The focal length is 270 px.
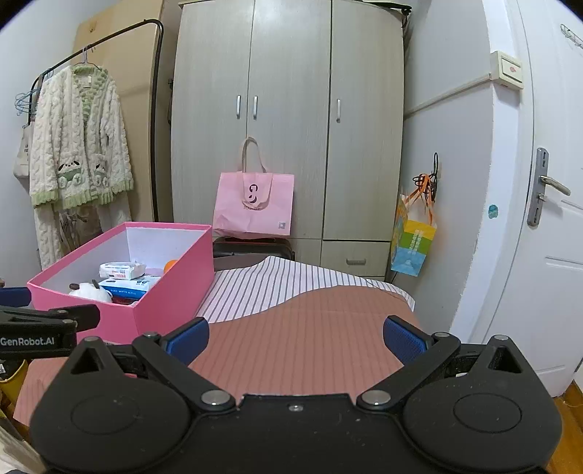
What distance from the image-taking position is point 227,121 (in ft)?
3.359

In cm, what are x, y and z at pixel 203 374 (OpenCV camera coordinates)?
(-11.0, 14.0, 29.2)

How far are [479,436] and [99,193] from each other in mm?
1331

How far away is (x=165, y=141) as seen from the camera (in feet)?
4.125

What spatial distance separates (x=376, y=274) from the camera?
4.380 ft

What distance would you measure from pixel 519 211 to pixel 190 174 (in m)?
1.222

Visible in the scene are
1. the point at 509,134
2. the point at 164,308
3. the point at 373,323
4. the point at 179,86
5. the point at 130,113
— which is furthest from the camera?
the point at 130,113

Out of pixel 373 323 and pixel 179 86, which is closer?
pixel 373 323

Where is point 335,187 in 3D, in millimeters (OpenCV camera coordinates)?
(177, -305, 1160)

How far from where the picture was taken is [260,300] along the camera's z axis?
0.458 meters

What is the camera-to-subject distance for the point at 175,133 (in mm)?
1024

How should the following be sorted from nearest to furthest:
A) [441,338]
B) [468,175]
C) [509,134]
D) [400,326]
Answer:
[441,338] < [400,326] < [509,134] < [468,175]

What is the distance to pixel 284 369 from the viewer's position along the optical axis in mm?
315

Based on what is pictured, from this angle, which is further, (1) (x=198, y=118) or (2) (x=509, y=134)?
(1) (x=198, y=118)

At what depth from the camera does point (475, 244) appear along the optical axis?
0.594 metres

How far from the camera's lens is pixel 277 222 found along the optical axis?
3.427 ft

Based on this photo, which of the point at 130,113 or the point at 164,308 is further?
the point at 130,113

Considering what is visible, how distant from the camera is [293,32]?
34.65 inches

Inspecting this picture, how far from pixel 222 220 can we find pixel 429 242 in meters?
0.763

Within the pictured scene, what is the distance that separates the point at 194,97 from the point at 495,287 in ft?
4.323

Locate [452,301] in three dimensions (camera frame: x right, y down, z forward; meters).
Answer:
(0.460, 0.129, 0.693)

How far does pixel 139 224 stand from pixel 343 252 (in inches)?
38.10

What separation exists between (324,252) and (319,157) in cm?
43.8
